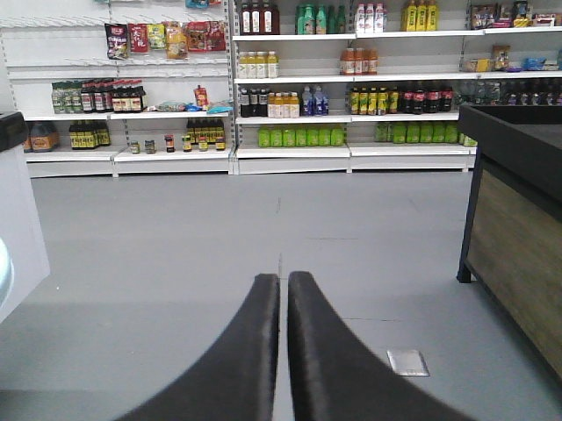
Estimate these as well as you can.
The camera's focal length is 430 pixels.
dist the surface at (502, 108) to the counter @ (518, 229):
0.47 m
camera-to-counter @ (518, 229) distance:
1.40 m
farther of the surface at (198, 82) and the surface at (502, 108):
the surface at (198, 82)
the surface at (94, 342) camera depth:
1.56 m
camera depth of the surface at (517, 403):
1.27 m
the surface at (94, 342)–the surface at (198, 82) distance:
2.42 m
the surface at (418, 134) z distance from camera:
3.45 m
